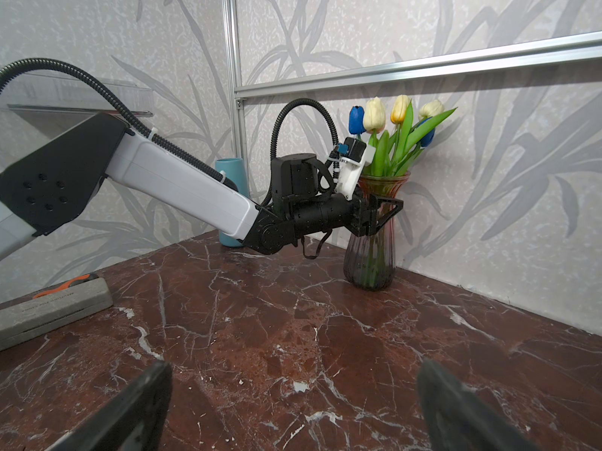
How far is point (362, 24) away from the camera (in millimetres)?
560

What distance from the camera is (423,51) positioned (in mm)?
504

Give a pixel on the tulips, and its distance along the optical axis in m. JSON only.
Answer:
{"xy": [394, 117], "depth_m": 0.461}

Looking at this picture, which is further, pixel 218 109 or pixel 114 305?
pixel 218 109

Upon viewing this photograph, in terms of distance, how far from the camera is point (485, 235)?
51.6cm

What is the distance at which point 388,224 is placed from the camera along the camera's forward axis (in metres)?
0.484

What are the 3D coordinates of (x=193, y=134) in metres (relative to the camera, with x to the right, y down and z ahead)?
(-0.337, -0.265, 0.781)

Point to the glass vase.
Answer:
[370,257]

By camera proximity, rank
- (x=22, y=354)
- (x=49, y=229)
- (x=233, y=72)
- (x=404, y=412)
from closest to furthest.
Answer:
(x=49, y=229)
(x=404, y=412)
(x=22, y=354)
(x=233, y=72)

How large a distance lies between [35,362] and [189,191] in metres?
0.340

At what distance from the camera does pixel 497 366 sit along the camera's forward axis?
14.09 inches

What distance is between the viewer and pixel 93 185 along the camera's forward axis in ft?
0.801

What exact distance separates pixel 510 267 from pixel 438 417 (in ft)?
1.808

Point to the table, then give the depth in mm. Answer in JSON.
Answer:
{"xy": [292, 313], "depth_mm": 454}

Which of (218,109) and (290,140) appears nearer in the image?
(290,140)

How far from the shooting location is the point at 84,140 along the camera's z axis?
0.762 ft

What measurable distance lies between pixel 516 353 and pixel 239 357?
402mm

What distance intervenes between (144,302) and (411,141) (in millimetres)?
558

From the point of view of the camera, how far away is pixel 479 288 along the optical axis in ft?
1.780

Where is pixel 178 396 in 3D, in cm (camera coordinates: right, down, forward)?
(-15.5, 20.2, 31.2)
